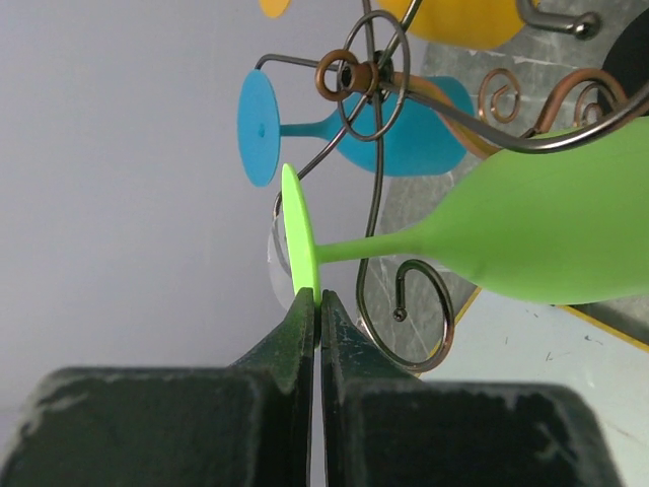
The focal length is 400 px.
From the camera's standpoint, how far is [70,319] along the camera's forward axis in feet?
1.777

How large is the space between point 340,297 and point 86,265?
1.419 feet

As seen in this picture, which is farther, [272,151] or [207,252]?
[207,252]

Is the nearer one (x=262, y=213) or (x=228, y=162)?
(x=228, y=162)

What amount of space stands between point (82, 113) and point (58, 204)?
4.51 inches

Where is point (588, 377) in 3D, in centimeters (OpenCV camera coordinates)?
(24.5, 12.2, 36.3)

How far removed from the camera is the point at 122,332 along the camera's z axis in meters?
0.588

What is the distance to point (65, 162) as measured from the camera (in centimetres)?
45.1

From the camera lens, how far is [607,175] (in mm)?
144

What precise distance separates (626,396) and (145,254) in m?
0.560

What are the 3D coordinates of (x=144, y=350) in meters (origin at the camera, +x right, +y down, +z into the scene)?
(-0.282, 0.164, 0.621)

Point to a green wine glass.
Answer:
(301,238)

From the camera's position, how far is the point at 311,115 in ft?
1.829

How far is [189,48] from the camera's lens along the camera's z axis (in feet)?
1.473

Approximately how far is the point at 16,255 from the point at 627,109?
1.921 ft

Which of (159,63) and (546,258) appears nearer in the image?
(546,258)

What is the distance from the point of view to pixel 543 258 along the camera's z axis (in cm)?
15.1

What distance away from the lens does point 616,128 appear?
8.9 cm
